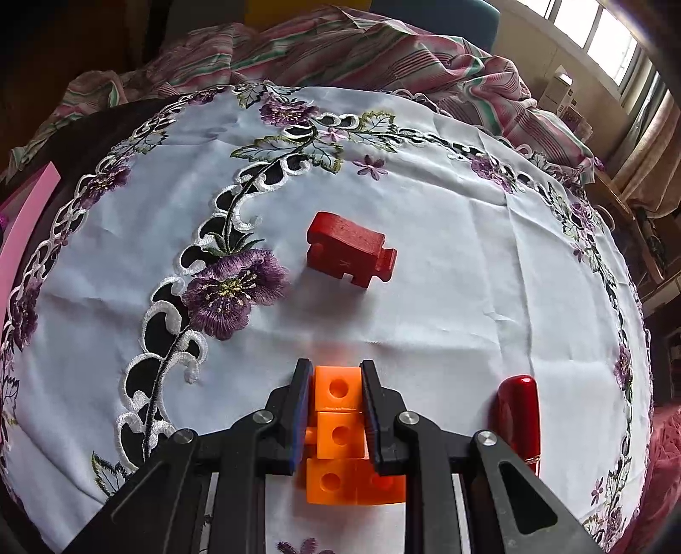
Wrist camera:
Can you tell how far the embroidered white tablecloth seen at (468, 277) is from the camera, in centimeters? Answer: Roughly 16.2 centimeters from the viewpoint.
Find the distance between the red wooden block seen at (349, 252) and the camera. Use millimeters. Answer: About 126 millimeters from the camera.
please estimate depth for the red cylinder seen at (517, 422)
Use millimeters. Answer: 103 millimeters or so.
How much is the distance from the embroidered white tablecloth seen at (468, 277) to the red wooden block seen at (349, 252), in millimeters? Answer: About 92 millimeters apart.
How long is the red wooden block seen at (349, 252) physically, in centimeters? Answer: close to 4.6 centimeters
